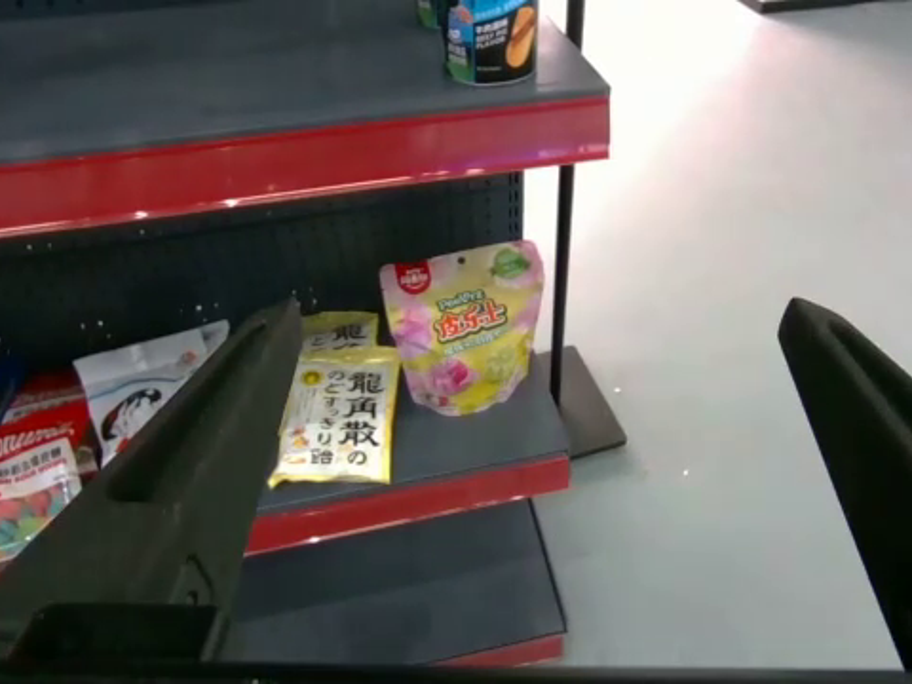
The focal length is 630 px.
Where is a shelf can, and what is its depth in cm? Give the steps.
Location: (493, 38)
Opposite edges: (445, 42), (536, 42)
Apparent size = 536 - 445 = 91 px
True size: about 6.1 cm
Depth = focal length * true size / apparent size = 630 * 6.1 / 91 = 42.2 cm
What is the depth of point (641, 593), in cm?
122.2
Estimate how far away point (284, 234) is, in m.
0.797
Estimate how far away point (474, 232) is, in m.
0.858
